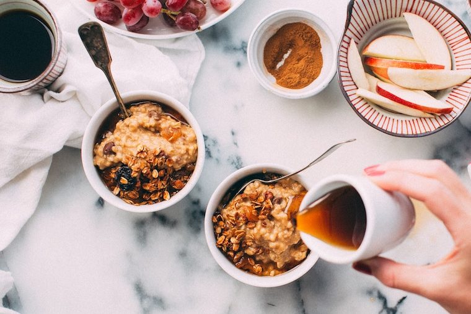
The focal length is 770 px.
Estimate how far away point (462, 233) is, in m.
0.55
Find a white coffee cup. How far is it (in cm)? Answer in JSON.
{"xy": [378, 219], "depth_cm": 51.1}
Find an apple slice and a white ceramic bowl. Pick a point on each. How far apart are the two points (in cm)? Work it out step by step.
Apple slice: at (399, 64), depth ≈ 68.5 cm
White ceramic bowl: at (229, 264), depth ≈ 65.4 cm
Gap across the image ≈ 23.0 cm
Depth gap = 68.5 − 65.4 = 3.1 cm
Straight-line distance = √(gap across the image² + depth gap²) = √(23.0² + 3.1²) = 23.2 cm
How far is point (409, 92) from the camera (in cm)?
68.4
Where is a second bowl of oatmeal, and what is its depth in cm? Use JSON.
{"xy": [142, 152], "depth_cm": 63.7}
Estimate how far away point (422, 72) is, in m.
0.68
